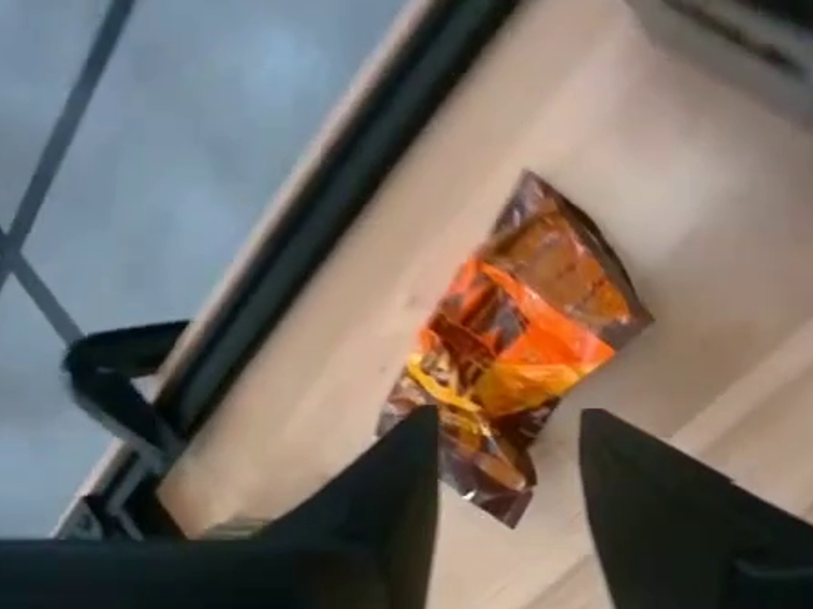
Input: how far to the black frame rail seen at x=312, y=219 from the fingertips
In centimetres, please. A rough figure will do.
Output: about 16 cm
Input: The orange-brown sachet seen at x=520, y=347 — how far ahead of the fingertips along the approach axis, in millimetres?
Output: about 76 mm
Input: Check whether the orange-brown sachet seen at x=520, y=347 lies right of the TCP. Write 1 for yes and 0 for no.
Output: 1
